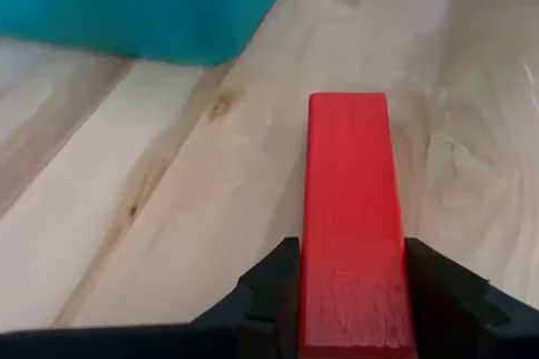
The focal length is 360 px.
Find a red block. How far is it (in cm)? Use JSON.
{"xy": [347, 159], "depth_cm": 10.9}
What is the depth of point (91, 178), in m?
0.130
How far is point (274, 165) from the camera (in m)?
0.134
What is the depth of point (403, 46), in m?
0.170
